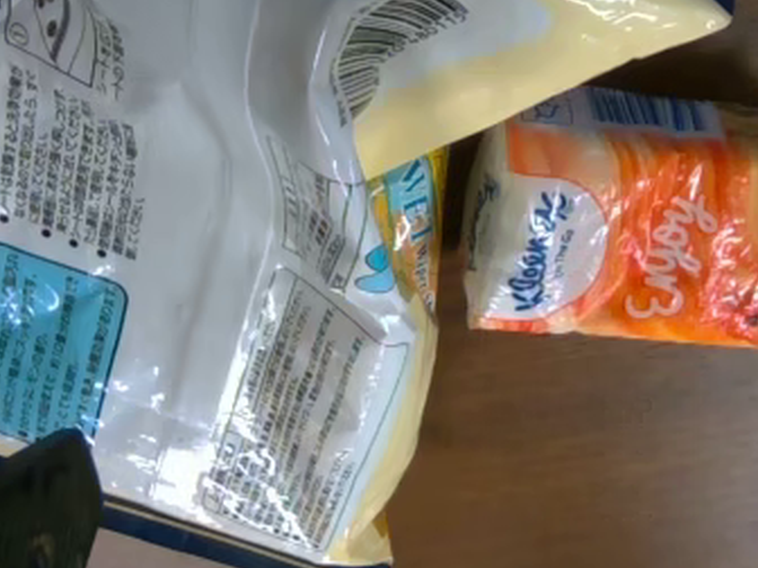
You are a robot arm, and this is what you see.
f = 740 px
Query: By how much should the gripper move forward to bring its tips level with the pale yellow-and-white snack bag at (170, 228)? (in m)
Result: 0.065m
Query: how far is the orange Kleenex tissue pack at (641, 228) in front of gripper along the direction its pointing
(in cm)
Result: 6.8cm
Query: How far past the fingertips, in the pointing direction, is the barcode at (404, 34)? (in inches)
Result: 1.6in
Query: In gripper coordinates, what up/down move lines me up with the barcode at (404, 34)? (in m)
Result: 0.047m up
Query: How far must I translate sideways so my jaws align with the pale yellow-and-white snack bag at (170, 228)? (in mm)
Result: 61mm to the left
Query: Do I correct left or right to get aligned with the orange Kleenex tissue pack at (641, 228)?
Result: Right
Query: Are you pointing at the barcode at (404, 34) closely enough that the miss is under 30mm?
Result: Nope
